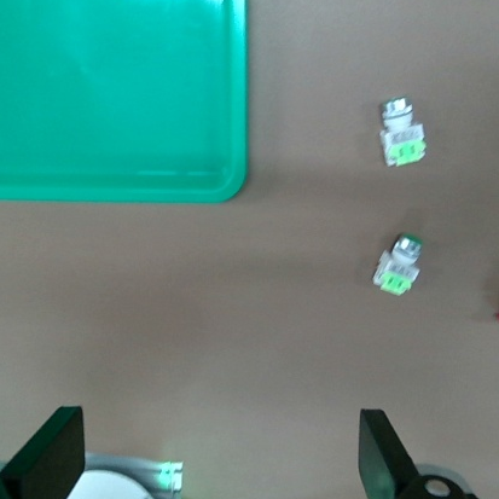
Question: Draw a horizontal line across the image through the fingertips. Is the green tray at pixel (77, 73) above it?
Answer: Yes.

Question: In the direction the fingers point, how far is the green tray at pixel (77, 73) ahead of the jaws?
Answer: About 333 mm.

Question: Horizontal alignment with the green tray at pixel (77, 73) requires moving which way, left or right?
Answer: Should be left.

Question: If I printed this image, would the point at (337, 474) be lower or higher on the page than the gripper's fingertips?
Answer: The point at (337, 474) is lower in the image.

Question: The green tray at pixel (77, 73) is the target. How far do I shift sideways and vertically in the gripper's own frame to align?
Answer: The gripper should go 170 mm to the left and 207 mm up.

